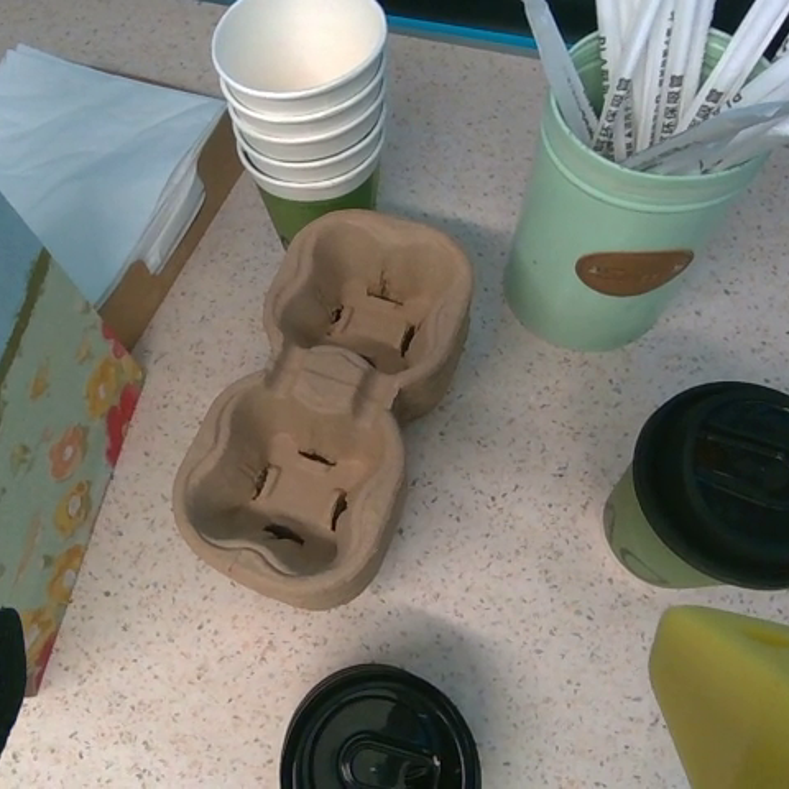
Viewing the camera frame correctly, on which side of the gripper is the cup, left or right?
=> Right
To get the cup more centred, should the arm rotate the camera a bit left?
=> No
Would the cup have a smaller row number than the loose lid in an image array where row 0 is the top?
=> Yes
